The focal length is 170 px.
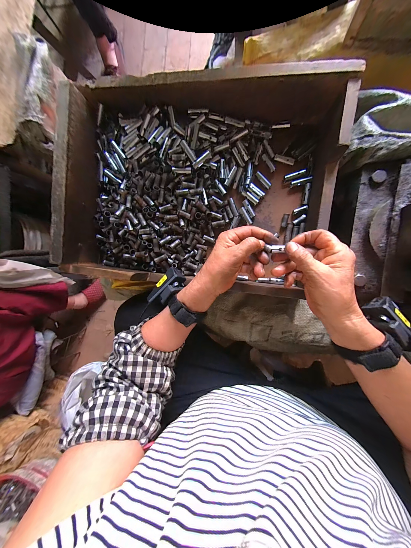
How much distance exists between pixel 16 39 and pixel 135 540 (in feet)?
3.38

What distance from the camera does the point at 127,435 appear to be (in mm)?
220

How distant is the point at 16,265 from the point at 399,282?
0.98m

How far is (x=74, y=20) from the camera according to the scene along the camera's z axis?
96.9cm

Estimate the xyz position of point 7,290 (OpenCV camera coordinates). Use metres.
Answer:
(-0.687, 0.058, 0.604)

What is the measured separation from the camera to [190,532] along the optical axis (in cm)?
14.7

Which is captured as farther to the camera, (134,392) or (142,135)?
(142,135)

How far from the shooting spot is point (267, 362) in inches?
21.02

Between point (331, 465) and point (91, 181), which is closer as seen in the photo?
point (331, 465)

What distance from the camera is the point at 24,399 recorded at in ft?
2.38

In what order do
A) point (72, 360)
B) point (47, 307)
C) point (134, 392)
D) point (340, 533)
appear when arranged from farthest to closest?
point (72, 360)
point (47, 307)
point (134, 392)
point (340, 533)

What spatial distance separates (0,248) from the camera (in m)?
0.56

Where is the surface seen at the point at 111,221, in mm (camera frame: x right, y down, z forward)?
(-180, -101, 334)

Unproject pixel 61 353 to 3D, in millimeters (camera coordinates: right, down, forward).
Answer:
(-754, 414, 914)

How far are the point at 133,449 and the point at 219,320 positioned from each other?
0.23 meters

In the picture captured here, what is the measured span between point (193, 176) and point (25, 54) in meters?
0.67

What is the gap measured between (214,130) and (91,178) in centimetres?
25.3

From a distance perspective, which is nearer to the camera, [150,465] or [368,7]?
[150,465]

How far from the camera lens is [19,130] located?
0.53 metres

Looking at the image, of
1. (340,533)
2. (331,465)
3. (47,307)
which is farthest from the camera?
(47,307)

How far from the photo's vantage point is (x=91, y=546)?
0.14 meters

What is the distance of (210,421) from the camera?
0.25 metres

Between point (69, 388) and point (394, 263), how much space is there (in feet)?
3.18
